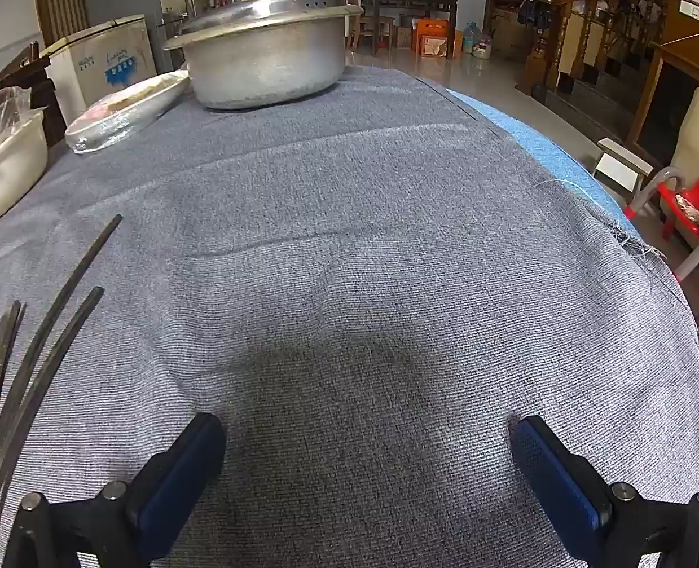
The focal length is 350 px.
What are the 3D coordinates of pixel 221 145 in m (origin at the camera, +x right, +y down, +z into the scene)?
(-0.106, -0.117, 0.260)

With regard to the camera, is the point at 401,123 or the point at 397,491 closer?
the point at 397,491

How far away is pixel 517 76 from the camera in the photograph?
278.6 cm

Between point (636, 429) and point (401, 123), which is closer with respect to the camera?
point (636, 429)

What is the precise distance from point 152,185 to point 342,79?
0.26 metres

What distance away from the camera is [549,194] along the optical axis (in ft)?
0.65

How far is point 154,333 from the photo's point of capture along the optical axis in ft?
0.45

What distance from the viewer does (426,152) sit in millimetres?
233

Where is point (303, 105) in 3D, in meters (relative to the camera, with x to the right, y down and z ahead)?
(-0.046, -0.178, 0.311)

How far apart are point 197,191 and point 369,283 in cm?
14.1

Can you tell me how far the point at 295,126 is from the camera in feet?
0.89

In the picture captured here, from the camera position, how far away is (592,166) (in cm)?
149.1

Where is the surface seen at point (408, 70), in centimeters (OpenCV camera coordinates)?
(48.0, -186.7, 257.5)

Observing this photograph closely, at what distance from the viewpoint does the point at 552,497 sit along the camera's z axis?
0.07 metres

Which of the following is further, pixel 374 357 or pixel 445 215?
pixel 445 215

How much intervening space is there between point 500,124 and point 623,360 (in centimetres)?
24.4

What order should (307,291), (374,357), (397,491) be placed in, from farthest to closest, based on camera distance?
(307,291)
(374,357)
(397,491)

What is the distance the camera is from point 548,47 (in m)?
1.99

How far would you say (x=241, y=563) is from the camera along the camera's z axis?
0.08m

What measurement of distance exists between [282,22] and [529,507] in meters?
0.35

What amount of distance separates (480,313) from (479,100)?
2.49 metres

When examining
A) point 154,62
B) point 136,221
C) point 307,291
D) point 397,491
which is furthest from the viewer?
point 154,62

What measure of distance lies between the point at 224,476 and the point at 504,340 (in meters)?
0.12
